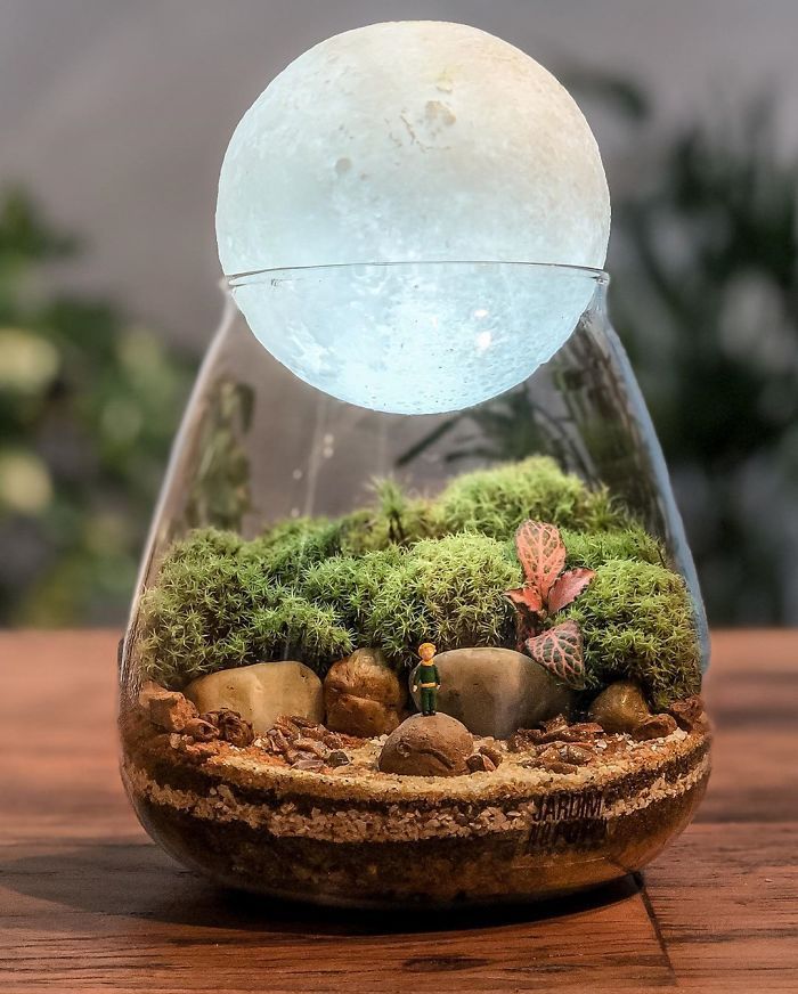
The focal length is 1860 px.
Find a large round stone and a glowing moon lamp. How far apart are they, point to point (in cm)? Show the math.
Large round stone: pixel (496, 691), depth ≈ 55.7 cm
Glowing moon lamp: pixel (412, 217), depth ≈ 56.8 cm
Gap in the image plane ≈ 14.6 cm
Depth gap = 56.8 - 55.7 = 1.1 cm
Total distance = √(gap in the image plane² + depth gap²) = √(14.6² + 1.1²) = 14.6 cm
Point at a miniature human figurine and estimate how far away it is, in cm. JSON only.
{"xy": [428, 678], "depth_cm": 55.4}
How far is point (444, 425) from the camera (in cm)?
66.2
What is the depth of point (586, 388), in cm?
62.8
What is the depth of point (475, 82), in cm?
57.8
